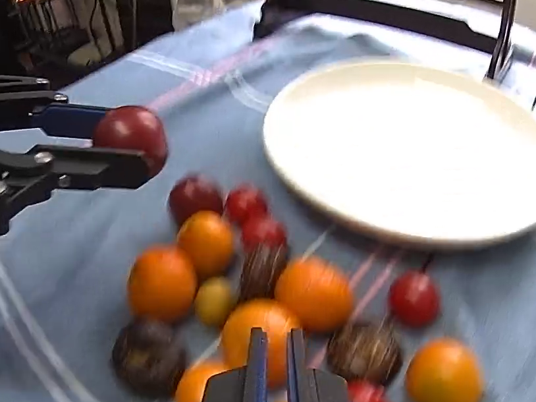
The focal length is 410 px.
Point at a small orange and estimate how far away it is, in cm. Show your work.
Position in the image: (162, 281)
Edge pixels: (155, 318), (169, 246)
Span in pixels = √((169 - 155)² + (318 - 246)²) = 73 px
Physical span ≈ 4.3 cm
Distance = focal length × physical span / span in pixels = 410 × 4.3 / 73 = 24.2 cm
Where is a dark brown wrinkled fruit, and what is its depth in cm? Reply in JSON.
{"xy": [147, 352], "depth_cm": 20.6}
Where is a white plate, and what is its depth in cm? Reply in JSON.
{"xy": [411, 153], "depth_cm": 33.0}
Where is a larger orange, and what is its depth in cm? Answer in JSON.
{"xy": [265, 314], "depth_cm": 20.2}
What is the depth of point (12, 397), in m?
0.202
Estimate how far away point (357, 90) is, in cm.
39.1
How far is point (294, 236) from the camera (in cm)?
28.6
